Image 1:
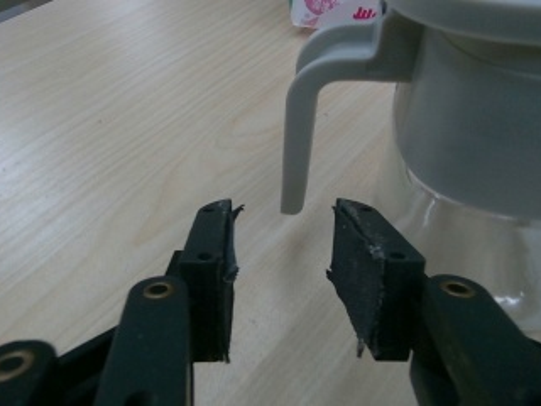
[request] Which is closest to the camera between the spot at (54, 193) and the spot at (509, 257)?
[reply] The spot at (509, 257) is the nearer one.
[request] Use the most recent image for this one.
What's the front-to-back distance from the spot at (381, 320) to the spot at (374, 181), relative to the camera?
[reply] 11 centimeters farther.
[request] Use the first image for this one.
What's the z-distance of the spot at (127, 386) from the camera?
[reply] The spot at (127, 386) sits about 5 centimeters away.
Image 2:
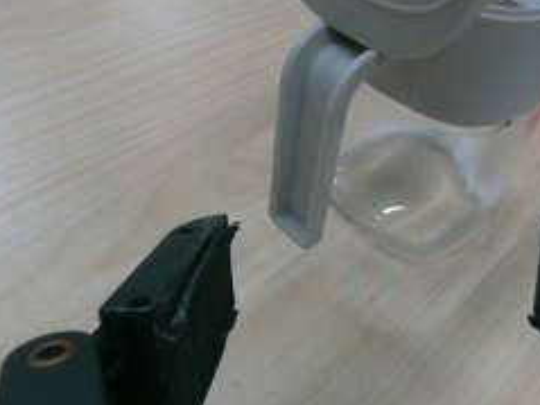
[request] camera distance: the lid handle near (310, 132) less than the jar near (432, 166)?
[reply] yes
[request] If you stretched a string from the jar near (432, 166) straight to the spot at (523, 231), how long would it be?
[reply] 5 centimeters
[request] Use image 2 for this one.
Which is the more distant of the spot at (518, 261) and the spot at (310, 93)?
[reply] My answer is the spot at (518, 261).
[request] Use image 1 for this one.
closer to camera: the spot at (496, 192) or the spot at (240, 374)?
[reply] The closer one is the spot at (496, 192).
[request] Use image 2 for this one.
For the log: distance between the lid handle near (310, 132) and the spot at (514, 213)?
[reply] roughly 12 centimeters
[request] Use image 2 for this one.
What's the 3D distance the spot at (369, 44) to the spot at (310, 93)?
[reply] About 2 centimeters apart.
